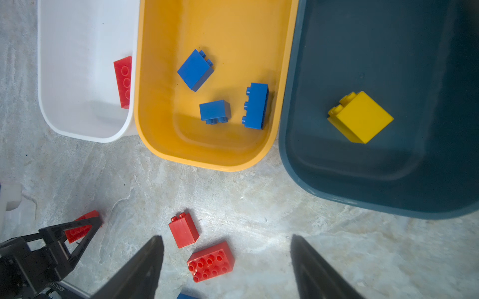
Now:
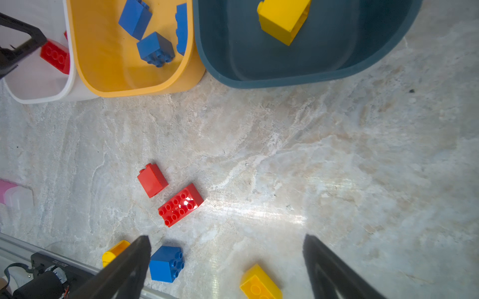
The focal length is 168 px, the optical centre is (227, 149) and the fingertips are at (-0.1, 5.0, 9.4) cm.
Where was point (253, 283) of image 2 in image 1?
out of view
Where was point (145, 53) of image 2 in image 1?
[208, 116]
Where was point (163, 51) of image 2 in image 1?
[224, 117]
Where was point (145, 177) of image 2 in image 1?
[177, 225]
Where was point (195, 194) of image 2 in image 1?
[229, 255]
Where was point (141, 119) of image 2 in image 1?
[180, 166]
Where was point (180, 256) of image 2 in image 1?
out of view
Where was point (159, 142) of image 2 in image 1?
[197, 193]
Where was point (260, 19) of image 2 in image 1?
[332, 117]
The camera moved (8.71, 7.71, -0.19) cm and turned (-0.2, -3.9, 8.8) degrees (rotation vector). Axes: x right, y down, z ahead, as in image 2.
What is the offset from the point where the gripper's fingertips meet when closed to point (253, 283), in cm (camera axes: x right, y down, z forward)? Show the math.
In image 1: out of view, so can't triangulate
Estimated depth ≈ 21.8 cm
Right of the camera ≈ 3.5 cm
Down from the camera ≈ 16.3 cm
From the fingertips = (right, down, depth) - fingertips = (3.5, 16.3, 21.8) - (-0.1, 5.0, 9.4) = (3.6, 11.3, 12.4) cm
Between the fingers? no
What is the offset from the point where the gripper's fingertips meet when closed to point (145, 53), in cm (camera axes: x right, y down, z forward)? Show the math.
In image 1: (208, 116)
Lens distortion: small
With the camera's turn undone = (208, 116) rotated by (0.2, 3.9, -8.8) degrees = (215, 118)
Disparity in x = 215 - 145 = 70 px
Pixels from centre = 215 - 227 = -12 px
Depth = (focal length * move right - pixels from centre * move ahead) / disparity = (168 * 8.71 - (-12) * (-0.19)) / 70 = (1463.28 - 2.28) / 70 = 1461 / 70 = 20.9 cm
Right of the camera ≈ -10.1 cm
Down from the camera ≈ -11.2 cm
From the fingertips = (right, down, depth) - fingertips = (-10.1, -11.2, 20.9) - (-0.1, 5.0, 9.4) = (-10.0, -16.2, 11.5) cm
Between the fingers? no
